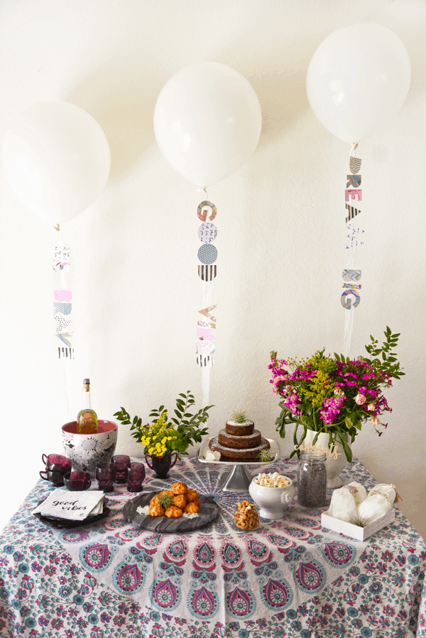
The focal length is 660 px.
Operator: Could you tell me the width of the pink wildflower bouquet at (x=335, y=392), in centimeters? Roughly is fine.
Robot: Somewhere near 43 centimeters.
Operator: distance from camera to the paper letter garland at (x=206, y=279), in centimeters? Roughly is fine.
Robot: 263 centimeters, roughly.
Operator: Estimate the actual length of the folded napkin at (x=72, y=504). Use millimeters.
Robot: Roughly 230 millimeters.
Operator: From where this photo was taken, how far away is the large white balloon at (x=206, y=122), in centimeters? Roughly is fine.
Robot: It's roughly 231 centimeters from the lens.
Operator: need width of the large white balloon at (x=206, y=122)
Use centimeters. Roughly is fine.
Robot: Roughly 38 centimeters.
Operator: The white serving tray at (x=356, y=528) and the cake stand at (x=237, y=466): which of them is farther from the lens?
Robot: The cake stand is the more distant one.
